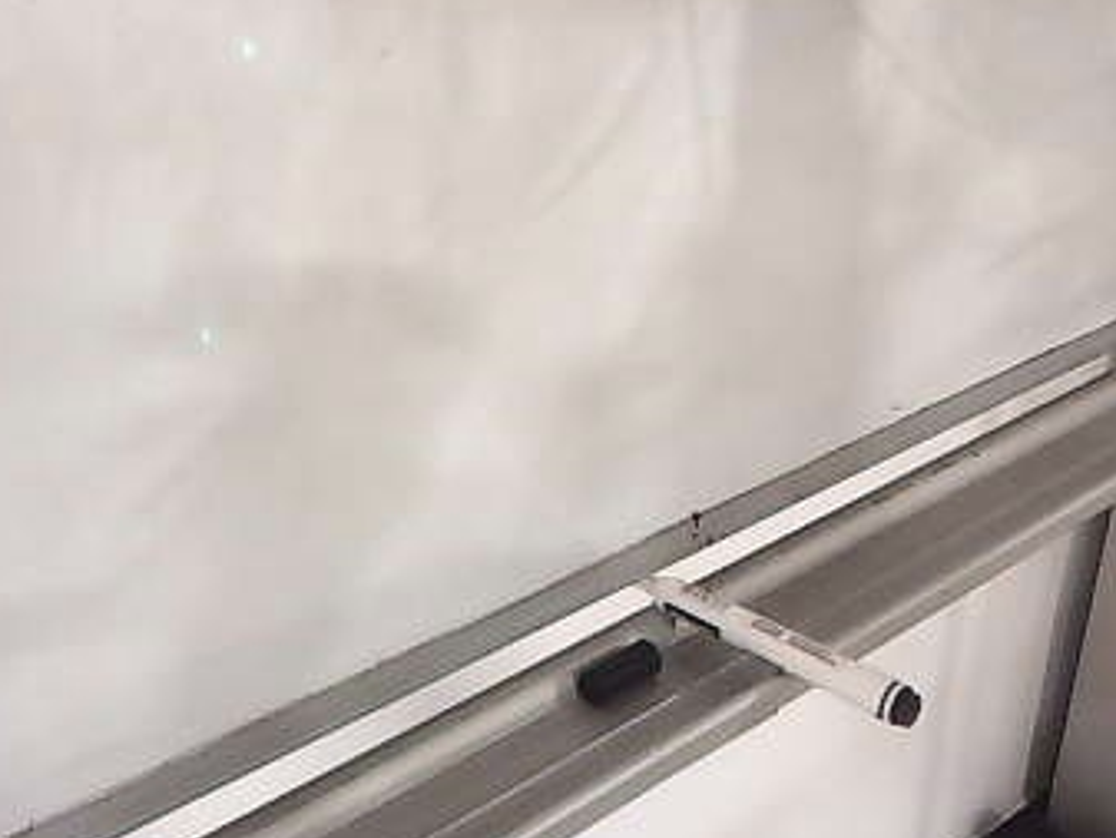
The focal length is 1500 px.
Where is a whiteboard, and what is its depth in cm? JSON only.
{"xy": [220, 107], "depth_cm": 39.7}
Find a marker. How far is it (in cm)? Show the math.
Pixel: (865, 687)
Edges: (653, 580), (916, 714)
Apparent size = sqrt((916 - 653)**2 + (714 - 580)**2) = 295 px
Physical size ~ 11.6 cm
Distance from the camera = focal length * physical size / apparent size = 1500 * 11.6 / 295 = 59.0 cm
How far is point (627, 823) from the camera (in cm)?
121.8
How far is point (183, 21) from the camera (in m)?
0.379
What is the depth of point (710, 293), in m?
0.575
